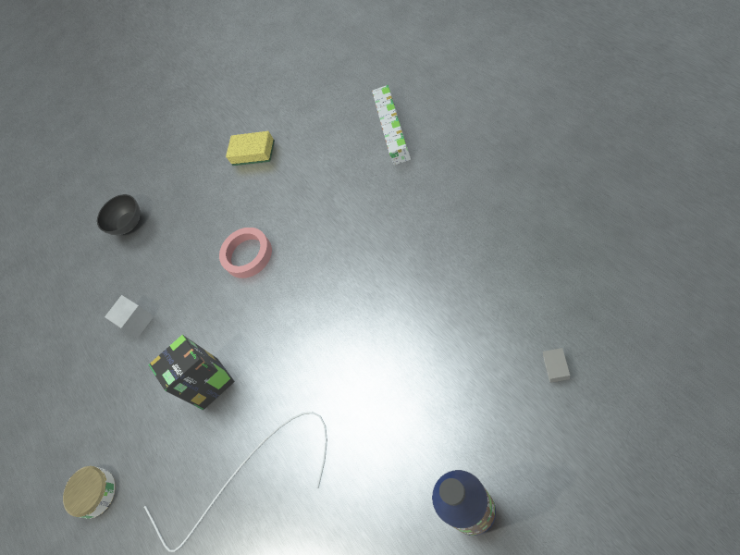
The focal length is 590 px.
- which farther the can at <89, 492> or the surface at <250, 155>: the surface at <250, 155>
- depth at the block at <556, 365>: 0.9 m
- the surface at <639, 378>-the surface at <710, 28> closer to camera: the surface at <639, 378>
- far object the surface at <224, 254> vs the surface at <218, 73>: the surface at <218, 73>
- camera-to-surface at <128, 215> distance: 1.4 m
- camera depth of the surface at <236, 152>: 1.3 m
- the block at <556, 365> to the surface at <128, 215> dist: 1.0 m
